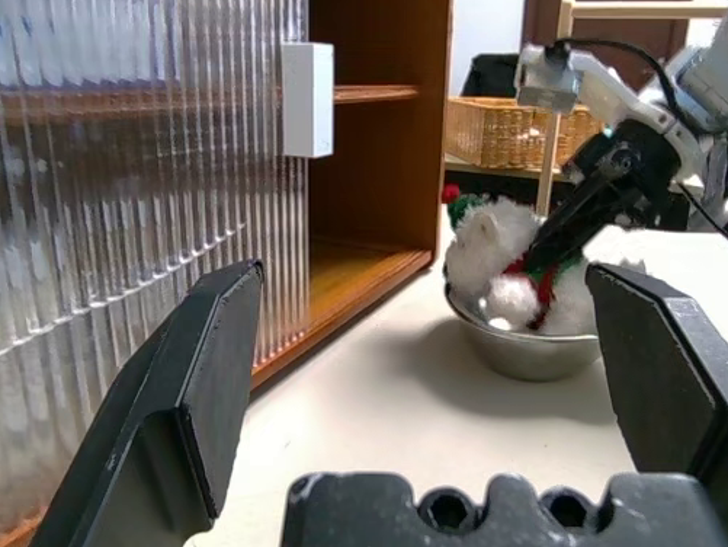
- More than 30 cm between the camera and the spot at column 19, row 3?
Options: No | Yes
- No
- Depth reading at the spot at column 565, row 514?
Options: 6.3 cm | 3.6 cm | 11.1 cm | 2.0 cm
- 6.3 cm
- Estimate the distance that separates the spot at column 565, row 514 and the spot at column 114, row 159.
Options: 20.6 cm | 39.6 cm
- 20.6 cm
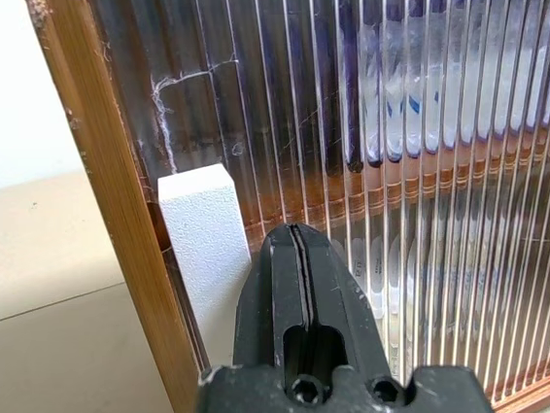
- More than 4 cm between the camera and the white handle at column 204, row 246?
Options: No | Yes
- Yes
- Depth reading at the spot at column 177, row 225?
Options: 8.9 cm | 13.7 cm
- 8.9 cm
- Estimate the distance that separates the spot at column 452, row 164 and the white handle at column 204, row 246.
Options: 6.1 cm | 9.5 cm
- 9.5 cm
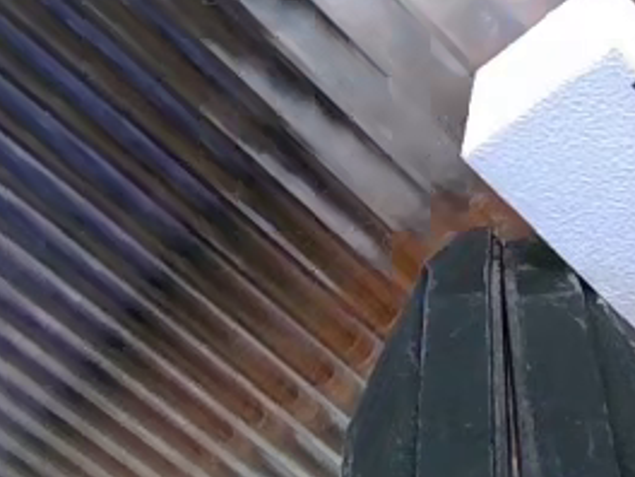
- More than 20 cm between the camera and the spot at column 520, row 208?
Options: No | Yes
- No
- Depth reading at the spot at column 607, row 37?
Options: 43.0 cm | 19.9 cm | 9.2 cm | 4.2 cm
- 9.2 cm
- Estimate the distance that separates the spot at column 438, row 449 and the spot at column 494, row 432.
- 0.5 cm
